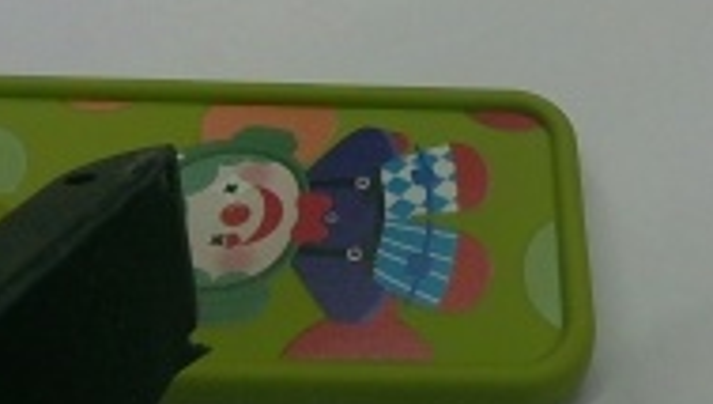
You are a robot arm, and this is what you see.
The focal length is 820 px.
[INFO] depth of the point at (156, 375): 9 centimeters
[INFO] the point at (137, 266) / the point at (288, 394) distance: 8 centimeters
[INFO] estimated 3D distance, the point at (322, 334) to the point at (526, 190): 5 centimeters
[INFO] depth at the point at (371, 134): 19 centimeters
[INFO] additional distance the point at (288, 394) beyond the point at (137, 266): 7 centimeters
